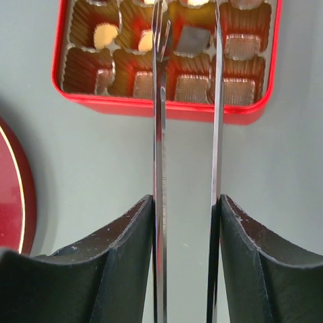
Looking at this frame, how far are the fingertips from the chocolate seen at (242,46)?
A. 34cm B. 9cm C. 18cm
C
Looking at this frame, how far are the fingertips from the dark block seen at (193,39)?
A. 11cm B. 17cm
B
